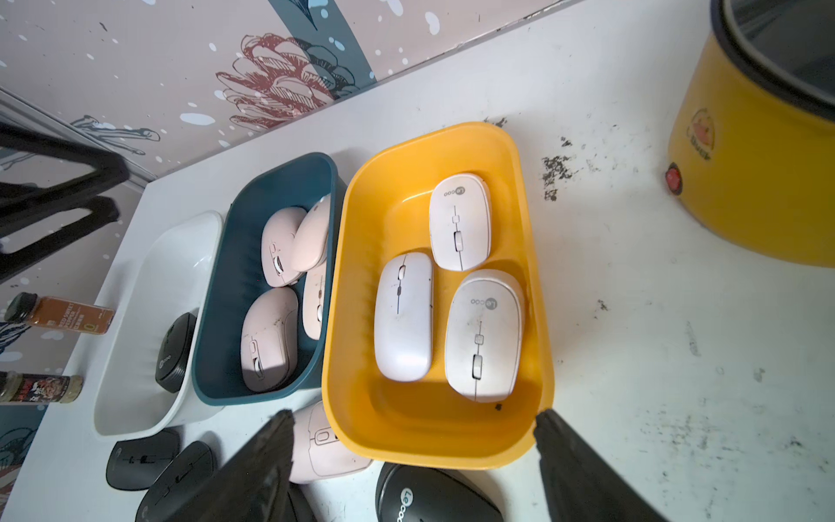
Is the black mouse at <419, 493> more than 10in distant from the gripper fingertips along a straight line?
[1] No
[2] Yes
1
to bring the blue bin at <294, 185> to the black mouse at <419, 493>, closer to camera or farther from camera?
[1] farther
[2] closer
2
Thinking about the yellow bin at <404, 423>, would the blue bin at <294, 185> need to go farther away from the camera or closer to the camera to end up in the same spot?
[1] closer
[2] farther
1
What sideways direction in this view does the blue bin at <294, 185> need to be moved for it to be in line with the gripper?
[1] right
[2] left
1
From the black mouse at <419, 493>, is the blue bin at <294, 185> down or up in the frame?
[1] down
[2] up
2
To land on the blue bin at <294, 185>, should the yellow bin at <404, 423> move up or down on screen?
[1] up
[2] down
1
